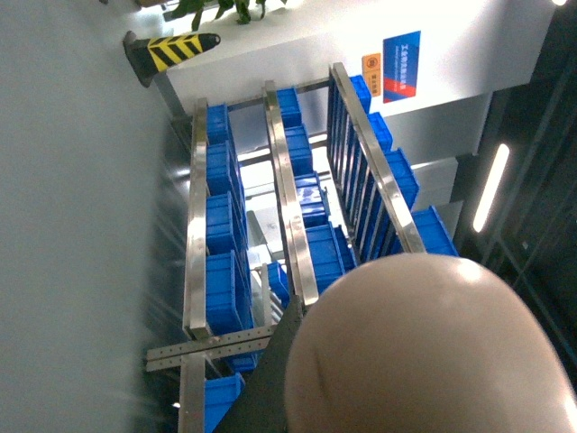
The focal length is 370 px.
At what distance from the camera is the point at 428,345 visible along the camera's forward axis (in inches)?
2.85

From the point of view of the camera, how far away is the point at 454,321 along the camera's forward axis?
75 millimetres

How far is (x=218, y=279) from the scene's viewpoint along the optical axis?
6.236 feet

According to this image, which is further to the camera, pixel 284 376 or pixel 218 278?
pixel 218 278

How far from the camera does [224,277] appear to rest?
1906mm

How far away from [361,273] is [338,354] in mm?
20

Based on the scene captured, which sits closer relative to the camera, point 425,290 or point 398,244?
point 425,290

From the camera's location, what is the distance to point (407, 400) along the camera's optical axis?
68 mm

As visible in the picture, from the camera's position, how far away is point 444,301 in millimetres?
78

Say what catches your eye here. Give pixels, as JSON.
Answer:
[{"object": "shelf rack", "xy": [288, 180]}]

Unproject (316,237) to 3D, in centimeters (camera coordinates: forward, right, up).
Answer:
(195.2, 11.0, -6.9)

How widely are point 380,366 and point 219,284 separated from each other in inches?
73.79

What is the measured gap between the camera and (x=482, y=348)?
71 mm

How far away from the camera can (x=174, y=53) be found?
2.589 meters

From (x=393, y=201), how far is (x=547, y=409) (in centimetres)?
191.5

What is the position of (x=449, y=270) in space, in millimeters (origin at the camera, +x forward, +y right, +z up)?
(84, 36, -11)

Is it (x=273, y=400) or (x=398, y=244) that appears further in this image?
(x=398, y=244)

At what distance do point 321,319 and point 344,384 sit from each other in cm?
1.7
